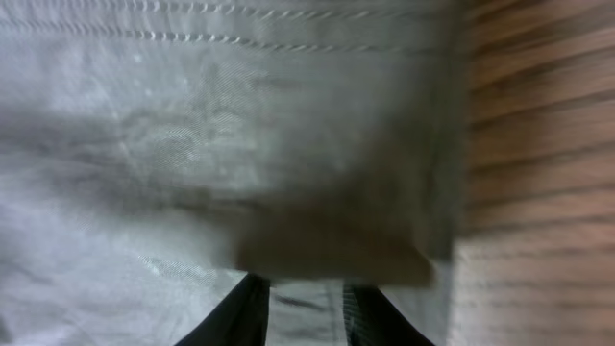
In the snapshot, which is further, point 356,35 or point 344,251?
point 344,251

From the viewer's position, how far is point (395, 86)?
0.078m

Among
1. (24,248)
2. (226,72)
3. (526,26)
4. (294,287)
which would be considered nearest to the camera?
(526,26)

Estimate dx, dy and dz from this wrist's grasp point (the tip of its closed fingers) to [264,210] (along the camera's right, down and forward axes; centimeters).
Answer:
(-1.3, -2.2, 0.6)

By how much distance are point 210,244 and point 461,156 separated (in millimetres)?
85

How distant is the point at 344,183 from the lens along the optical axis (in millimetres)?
91

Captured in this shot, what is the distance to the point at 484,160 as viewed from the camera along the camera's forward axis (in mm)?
79

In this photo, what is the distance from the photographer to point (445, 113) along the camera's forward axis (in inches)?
3.04

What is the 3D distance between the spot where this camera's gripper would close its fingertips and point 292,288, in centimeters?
1.7

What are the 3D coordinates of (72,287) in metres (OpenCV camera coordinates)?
(-0.102, 0.051, 0.136)

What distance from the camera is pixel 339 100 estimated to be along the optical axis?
0.083m

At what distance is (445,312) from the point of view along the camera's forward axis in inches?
3.98

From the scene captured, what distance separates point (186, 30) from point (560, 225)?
112mm

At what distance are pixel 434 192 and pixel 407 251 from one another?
0.021 meters

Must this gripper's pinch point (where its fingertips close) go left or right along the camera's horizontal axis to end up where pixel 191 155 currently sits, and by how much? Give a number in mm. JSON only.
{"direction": "left", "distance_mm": 36}

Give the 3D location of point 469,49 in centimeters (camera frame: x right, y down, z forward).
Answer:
(3.7, -2.8, 7.0)

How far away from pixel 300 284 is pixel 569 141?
86mm

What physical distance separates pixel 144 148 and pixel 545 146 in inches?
4.49

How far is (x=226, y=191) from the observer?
0.101 meters

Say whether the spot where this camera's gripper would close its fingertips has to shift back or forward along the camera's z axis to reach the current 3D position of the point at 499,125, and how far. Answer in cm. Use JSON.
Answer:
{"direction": "back", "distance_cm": 2.0}

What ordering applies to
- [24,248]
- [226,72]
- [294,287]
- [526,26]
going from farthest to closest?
1. [24,248]
2. [294,287]
3. [226,72]
4. [526,26]

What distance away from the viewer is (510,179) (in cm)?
7.9

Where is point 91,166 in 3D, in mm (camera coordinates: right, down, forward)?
(-76, -2, 110)

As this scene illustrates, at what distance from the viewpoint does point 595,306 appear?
85 millimetres

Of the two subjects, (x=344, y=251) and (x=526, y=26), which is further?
(x=344, y=251)

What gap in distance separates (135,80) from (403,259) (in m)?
0.100
